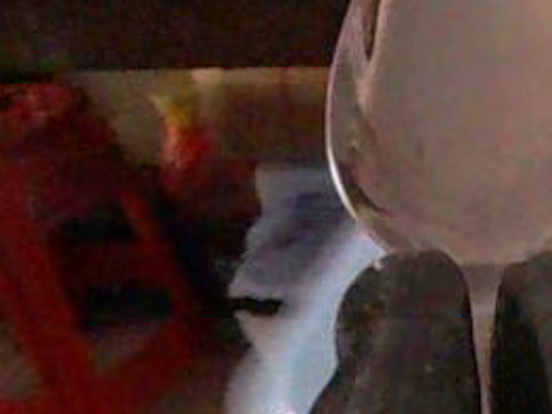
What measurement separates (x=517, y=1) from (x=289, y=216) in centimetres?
104.9

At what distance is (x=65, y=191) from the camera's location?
107.6 centimetres

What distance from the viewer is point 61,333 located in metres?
1.09

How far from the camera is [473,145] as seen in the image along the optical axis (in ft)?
0.41

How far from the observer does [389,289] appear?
0.09 m

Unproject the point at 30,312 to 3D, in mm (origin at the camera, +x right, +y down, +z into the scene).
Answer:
(-296, 130, 1068)

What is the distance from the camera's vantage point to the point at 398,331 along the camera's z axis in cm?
7.6

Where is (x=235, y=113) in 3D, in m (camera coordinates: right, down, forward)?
(-0.056, -0.134, 1.241)

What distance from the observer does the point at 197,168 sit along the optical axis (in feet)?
4.36

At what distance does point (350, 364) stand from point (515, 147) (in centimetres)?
6.2

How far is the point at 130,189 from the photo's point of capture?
1193 mm

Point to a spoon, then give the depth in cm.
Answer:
(473, 84), 12.6 cm

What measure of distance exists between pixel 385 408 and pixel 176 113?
4.139 feet

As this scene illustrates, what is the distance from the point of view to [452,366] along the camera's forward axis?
0.07m
